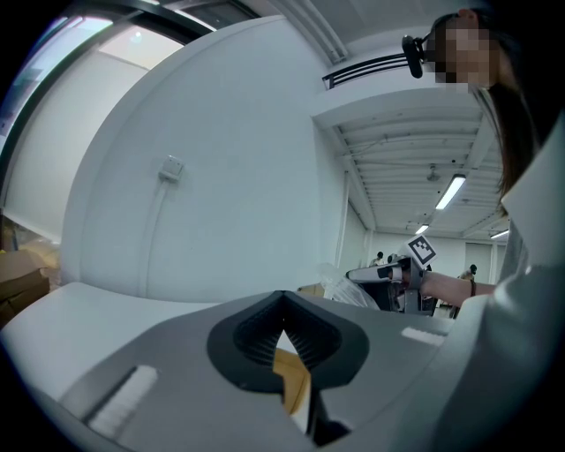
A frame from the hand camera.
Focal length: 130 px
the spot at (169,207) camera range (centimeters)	43.3
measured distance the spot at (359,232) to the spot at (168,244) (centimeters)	426.5
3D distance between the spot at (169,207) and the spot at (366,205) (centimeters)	369.5
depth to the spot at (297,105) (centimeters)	99.7
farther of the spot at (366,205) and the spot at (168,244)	spot at (366,205)
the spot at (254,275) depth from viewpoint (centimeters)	76.4
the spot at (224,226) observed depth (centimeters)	61.9
